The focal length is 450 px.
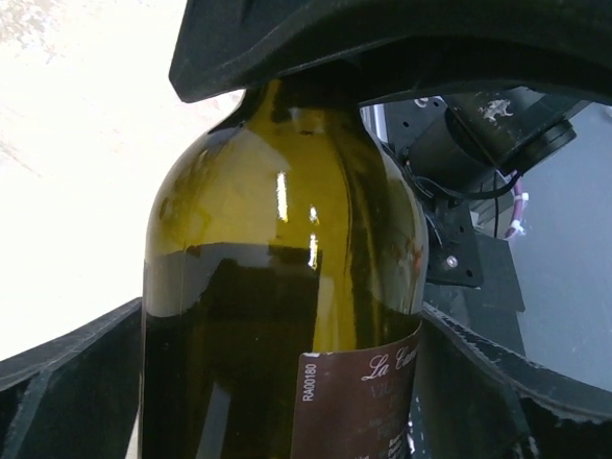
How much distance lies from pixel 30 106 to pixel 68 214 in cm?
8.1

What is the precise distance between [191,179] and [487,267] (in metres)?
0.329

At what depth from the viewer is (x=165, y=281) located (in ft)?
0.321

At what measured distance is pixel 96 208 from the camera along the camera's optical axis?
272 millimetres

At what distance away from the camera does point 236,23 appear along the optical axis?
0.097 m

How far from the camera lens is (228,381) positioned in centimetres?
9.1

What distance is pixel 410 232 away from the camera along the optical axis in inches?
4.07

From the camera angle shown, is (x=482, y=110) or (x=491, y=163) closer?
(x=482, y=110)

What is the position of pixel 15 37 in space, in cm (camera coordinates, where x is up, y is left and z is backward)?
(13.1, 19.9, -30.4)

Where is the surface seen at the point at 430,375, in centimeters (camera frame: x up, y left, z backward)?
(-3.8, -3.3, -11.8)

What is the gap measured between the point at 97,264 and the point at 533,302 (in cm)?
33.6

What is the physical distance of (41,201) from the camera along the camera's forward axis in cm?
26.0

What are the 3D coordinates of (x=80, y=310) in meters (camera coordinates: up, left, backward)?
(-0.044, 0.123, -0.242)

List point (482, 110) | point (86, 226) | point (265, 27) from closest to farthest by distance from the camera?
point (265, 27) → point (86, 226) → point (482, 110)

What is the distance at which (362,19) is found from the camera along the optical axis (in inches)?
2.72

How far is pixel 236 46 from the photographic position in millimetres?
97

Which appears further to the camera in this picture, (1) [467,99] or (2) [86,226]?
(1) [467,99]

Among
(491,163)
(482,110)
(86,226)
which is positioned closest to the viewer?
(86,226)

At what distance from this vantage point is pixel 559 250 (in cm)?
42.3

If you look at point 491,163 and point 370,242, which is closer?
point 370,242

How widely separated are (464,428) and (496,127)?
9.20 inches

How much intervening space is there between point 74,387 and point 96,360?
0.034 feet

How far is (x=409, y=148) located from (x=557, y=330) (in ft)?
0.640
